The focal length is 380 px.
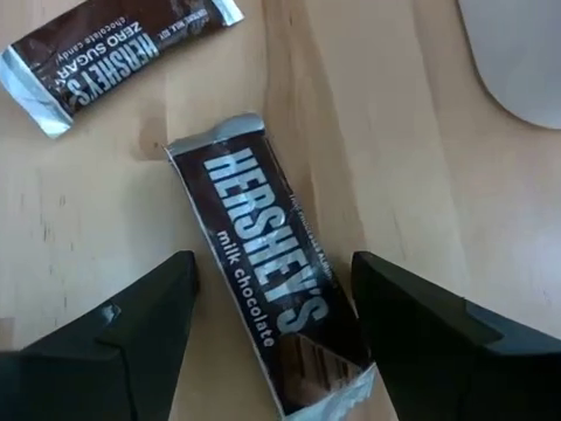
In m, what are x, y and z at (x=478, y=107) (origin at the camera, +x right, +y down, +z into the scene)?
(0.066, -0.035, 0.133)

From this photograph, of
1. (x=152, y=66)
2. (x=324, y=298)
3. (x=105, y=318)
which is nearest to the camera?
(x=105, y=318)

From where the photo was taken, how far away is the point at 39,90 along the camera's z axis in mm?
102

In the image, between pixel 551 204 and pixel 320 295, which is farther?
pixel 551 204

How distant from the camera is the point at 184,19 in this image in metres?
0.115

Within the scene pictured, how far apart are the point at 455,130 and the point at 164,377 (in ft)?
0.376

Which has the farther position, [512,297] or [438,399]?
[512,297]

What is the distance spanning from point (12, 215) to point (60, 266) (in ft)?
0.069

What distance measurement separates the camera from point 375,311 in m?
0.095

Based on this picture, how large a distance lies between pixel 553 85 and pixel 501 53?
0.018m

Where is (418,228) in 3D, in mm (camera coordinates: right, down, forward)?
(42, 5, 120)

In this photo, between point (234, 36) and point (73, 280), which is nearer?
point (73, 280)

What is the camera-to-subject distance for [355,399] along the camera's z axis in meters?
0.101

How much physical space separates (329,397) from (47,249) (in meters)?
0.086

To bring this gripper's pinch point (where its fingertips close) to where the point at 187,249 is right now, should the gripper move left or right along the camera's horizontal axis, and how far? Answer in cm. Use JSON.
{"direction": "left", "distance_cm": 2.8}

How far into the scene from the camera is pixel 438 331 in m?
0.073

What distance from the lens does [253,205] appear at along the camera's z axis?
101 mm

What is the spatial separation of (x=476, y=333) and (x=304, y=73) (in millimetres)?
93

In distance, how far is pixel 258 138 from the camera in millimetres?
106

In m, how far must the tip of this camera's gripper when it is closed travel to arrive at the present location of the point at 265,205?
0.021

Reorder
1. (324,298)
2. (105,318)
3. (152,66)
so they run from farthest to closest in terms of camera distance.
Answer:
(152,66) > (324,298) > (105,318)

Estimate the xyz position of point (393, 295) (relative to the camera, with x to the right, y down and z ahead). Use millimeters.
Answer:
(25, 19, 87)

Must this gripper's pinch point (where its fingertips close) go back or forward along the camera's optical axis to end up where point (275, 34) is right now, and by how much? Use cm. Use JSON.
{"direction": "forward", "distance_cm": 1.9}

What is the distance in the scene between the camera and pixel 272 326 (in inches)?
3.72

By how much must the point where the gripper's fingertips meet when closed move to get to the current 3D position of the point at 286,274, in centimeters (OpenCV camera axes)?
(0.1, -0.1, -1.2)

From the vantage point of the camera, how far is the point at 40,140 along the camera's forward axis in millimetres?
109

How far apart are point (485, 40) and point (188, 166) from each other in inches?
4.10
